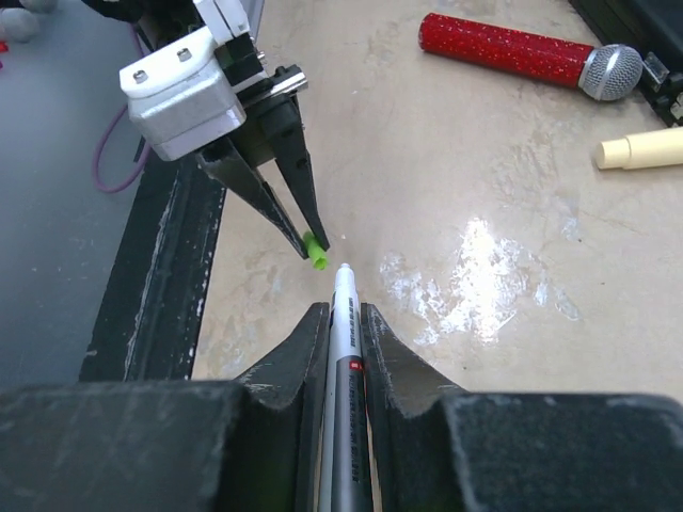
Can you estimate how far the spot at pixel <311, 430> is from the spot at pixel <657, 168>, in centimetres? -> approx. 43.6 cm
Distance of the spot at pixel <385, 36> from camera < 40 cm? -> no
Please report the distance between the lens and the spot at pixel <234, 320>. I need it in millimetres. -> approx. 397 mm
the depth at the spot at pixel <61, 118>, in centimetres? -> approx. 56.7 cm
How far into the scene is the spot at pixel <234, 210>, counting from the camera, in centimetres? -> approx. 45.3 cm
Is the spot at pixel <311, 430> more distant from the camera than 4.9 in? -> no
